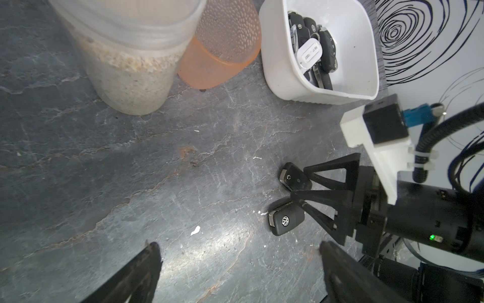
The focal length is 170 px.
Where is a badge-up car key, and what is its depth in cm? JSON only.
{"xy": [286, 217], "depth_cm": 23.7}
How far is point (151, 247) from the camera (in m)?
0.09
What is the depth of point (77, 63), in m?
0.15
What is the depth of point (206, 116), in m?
0.20
